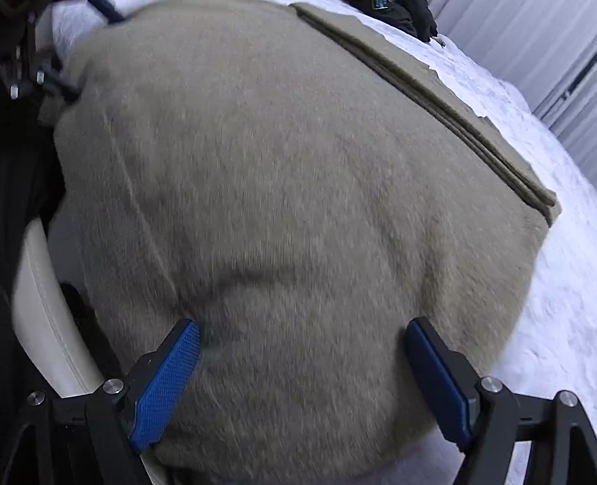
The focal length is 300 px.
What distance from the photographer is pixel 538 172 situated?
384 millimetres

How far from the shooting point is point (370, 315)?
0.109 meters

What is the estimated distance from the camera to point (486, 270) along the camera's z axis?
0.432 feet

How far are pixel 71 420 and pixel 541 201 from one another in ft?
1.125

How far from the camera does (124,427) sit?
56mm

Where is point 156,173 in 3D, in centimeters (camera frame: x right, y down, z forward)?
(-6.2, -3.0, 11.9)

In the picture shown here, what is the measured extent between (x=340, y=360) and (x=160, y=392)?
61 mm

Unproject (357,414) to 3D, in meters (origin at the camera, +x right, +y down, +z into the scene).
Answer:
(0.021, 0.061, 0.093)

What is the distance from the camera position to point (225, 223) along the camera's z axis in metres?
0.113

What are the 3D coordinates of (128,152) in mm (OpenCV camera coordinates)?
(-80, -43, 123)

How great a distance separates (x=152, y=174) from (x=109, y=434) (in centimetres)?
10.4

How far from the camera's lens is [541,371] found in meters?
0.119

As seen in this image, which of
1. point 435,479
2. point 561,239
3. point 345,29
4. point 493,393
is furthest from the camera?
point 345,29

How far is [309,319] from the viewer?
104 millimetres

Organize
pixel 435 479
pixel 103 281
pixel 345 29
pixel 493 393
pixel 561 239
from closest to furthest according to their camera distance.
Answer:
pixel 493 393 → pixel 435 479 → pixel 103 281 → pixel 561 239 → pixel 345 29

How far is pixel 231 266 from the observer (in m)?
0.108

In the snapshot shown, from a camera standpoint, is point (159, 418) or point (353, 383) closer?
point (159, 418)

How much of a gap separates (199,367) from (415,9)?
955mm

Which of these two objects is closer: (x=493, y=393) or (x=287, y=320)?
(x=493, y=393)

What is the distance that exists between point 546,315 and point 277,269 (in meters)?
0.178

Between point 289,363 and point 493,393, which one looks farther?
point 289,363

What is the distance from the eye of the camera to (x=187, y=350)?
3.84 inches

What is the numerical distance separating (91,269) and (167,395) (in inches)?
3.17
